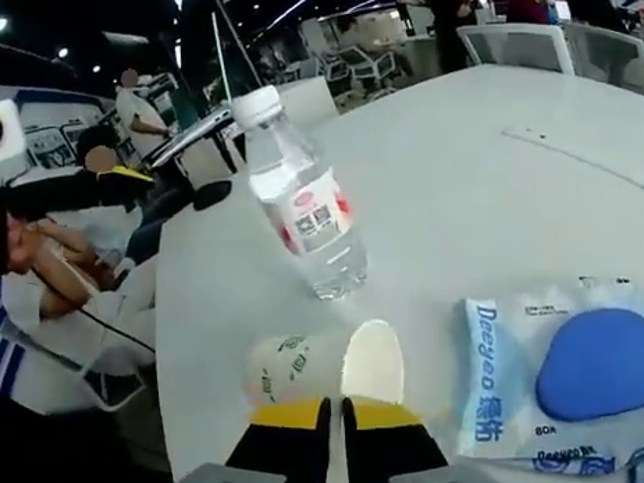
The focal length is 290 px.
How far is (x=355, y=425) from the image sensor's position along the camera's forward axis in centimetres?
8.1

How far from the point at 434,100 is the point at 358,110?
0.725ft

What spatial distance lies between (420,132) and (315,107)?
1.991 m

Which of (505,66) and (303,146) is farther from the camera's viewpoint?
(505,66)

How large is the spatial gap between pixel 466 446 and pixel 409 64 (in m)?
4.267

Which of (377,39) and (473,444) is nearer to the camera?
(473,444)

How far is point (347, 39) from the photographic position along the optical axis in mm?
3887

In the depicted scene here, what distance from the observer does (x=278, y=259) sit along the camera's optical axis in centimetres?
35.4

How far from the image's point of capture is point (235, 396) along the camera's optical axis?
224 millimetres

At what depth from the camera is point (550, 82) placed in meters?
0.577

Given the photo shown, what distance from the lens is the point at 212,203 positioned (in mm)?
603

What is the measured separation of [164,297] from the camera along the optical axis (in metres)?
0.396

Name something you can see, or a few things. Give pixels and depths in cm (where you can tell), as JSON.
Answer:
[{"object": "white strip", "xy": [600, 162]}, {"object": "clear water bottle", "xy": [306, 212]}, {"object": "white table", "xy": [487, 219], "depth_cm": 27.5}, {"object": "paper cup", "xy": [285, 366]}]

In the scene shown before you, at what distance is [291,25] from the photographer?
12.653 feet

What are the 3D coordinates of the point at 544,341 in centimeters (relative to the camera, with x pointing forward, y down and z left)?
(14.9, 6.4, -15.0)

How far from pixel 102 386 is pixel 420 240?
1208 mm

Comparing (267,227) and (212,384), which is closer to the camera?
(212,384)

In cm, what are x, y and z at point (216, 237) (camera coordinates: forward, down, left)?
(47.2, -0.9, 17.6)
